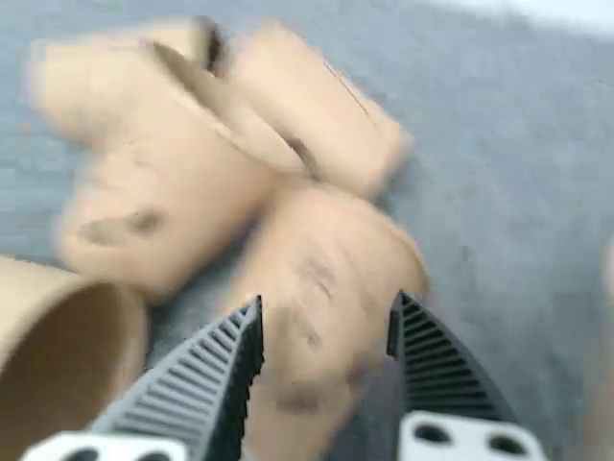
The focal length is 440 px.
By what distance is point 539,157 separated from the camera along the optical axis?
26.0 cm

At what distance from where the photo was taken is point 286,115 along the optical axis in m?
0.18

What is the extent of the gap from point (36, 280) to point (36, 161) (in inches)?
3.66

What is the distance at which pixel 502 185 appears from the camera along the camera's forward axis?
24.1 cm

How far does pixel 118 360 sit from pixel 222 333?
0.07m

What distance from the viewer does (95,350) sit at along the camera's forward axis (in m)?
0.15

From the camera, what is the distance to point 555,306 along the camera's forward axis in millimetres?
212

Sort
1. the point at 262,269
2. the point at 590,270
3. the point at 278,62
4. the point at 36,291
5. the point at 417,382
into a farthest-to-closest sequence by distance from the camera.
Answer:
the point at 590,270, the point at 278,62, the point at 262,269, the point at 36,291, the point at 417,382

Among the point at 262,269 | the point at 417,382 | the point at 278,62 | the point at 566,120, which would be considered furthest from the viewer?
the point at 566,120

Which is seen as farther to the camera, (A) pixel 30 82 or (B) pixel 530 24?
(B) pixel 530 24

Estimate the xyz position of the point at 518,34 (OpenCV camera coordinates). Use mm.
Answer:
(165, -142, 326)

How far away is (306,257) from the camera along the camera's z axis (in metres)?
0.14

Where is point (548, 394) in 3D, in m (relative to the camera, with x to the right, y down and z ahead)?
(0.109, 0.073, 0.191)

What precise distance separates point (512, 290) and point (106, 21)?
0.840ft

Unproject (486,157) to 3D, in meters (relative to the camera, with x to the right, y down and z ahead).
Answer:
(0.108, -0.039, 0.249)

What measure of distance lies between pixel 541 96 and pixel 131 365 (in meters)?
0.29

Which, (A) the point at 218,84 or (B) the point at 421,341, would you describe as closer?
(B) the point at 421,341

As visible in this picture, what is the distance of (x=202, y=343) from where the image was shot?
0.10 m

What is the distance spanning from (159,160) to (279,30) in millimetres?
91

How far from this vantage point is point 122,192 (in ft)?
0.46

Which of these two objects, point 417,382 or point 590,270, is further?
point 590,270

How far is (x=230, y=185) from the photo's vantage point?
0.478 ft

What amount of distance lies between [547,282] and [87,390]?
209 millimetres
